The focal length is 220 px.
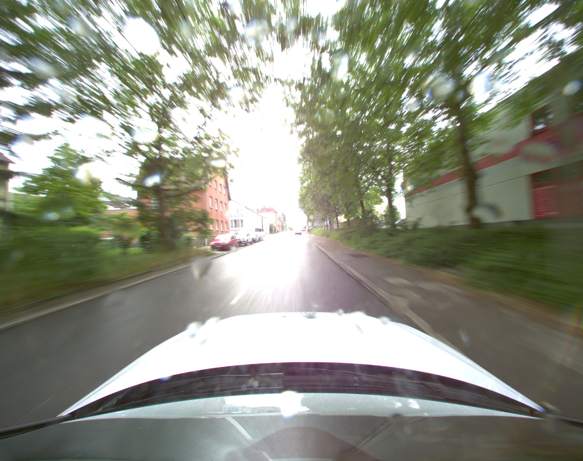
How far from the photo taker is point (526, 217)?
1268 cm

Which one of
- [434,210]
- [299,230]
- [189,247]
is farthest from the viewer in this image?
[299,230]

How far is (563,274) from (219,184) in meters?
35.0

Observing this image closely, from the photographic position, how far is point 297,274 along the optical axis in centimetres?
745

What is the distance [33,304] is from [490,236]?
476 inches

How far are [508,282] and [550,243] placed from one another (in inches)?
59.5

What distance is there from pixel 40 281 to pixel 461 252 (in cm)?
1116

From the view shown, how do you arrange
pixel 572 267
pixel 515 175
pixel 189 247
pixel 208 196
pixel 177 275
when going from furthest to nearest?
pixel 208 196, pixel 515 175, pixel 189 247, pixel 177 275, pixel 572 267

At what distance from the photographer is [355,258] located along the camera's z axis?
10.4 metres

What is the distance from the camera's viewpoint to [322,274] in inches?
292

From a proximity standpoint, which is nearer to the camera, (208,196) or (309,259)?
(309,259)

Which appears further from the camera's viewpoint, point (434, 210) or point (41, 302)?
point (434, 210)

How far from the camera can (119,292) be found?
5.63m

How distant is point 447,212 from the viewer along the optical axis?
1933 centimetres

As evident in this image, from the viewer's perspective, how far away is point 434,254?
22.6ft

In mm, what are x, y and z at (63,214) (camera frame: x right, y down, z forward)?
(-16684, -1045, 15716)

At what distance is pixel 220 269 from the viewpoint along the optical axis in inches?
348

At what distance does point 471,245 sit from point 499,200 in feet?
36.3

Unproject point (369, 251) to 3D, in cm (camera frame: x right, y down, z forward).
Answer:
(396, 117, 1175)

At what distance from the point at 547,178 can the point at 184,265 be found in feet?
62.4

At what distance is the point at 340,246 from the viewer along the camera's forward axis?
17580 millimetres

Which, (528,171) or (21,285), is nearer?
(21,285)

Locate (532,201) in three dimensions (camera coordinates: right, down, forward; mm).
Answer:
(13439, -1553, 12399)
